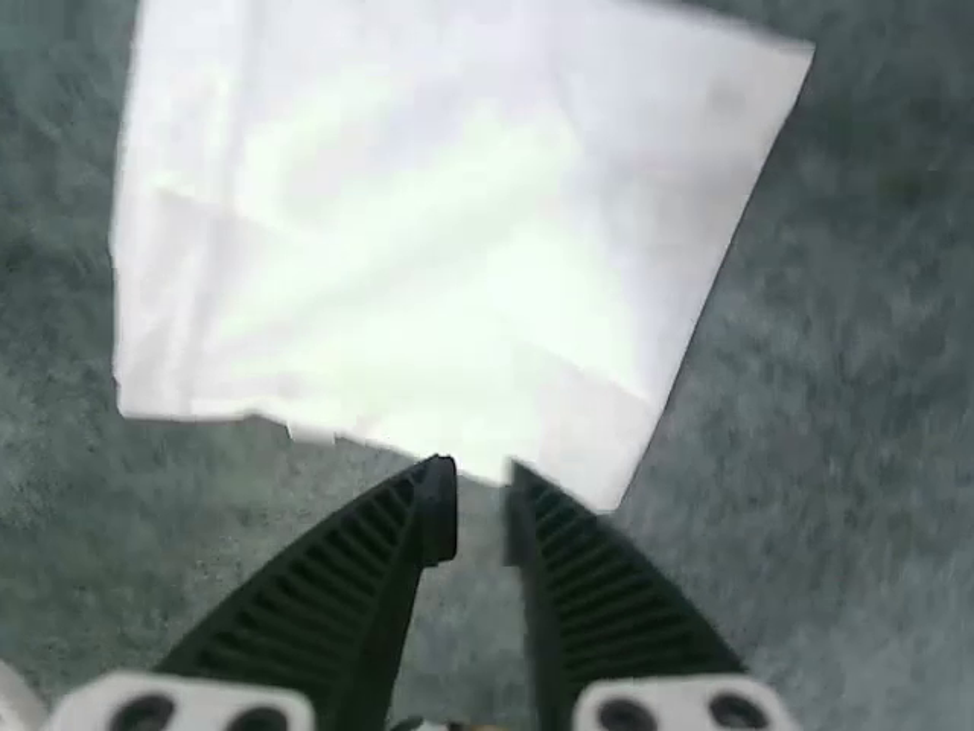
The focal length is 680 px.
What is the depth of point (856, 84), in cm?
20.0
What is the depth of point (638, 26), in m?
0.196
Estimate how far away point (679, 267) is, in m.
0.217
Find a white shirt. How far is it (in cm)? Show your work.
Pixel: (440, 242)
Opposite edges: (117, 154), (716, 273)
Size in the image = sqrt((716 - 117)^2 + (273 - 154)^2) = 611 px
Actual size: about 18.8 cm
Distance = focal length * actual size / size in the image = 680 * 18.8 / 611 = 20.9 cm
